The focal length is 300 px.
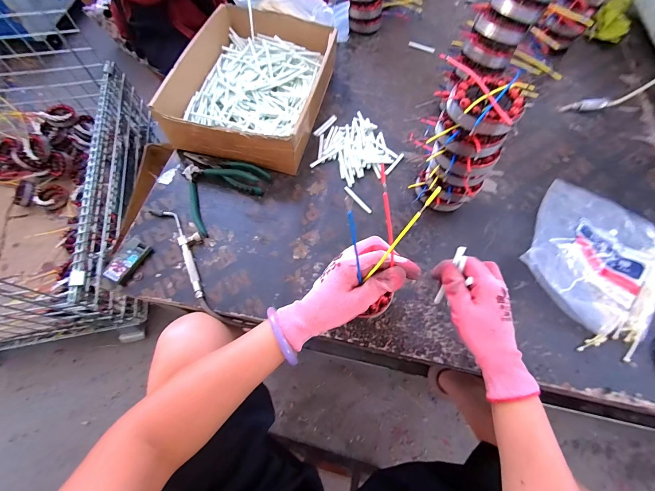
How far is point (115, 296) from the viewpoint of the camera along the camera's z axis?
780mm

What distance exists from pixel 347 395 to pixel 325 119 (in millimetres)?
770

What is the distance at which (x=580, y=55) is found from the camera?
73.8cm

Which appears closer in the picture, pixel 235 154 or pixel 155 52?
pixel 235 154

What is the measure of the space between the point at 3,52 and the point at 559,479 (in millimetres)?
1546

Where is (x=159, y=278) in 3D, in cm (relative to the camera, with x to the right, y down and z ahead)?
(-25.1, 4.9, 44.1)

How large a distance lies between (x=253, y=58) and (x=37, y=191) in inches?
36.49

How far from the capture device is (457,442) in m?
0.825

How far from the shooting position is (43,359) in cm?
91.3

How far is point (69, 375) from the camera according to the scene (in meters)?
0.913

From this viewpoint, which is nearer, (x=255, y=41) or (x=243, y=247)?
(x=243, y=247)

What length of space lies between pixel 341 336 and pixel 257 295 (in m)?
0.137

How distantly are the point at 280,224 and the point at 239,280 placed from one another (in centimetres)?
11.3

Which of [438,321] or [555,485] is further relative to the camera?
[438,321]

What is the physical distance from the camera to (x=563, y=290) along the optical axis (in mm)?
417

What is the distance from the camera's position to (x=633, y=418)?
74.6cm

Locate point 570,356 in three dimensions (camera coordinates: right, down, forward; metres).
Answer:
(0.341, 0.155, 0.415)

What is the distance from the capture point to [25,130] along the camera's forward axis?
105.1 centimetres

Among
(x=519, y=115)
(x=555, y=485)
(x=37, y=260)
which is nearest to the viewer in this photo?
(x=555, y=485)

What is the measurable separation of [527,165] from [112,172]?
1.042m

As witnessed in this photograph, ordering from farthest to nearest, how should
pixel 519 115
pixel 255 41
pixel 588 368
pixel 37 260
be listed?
pixel 37 260 → pixel 255 41 → pixel 588 368 → pixel 519 115

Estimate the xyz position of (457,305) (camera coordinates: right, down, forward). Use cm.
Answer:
(14.6, 6.7, 33.2)

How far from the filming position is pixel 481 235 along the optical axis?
49.3 cm
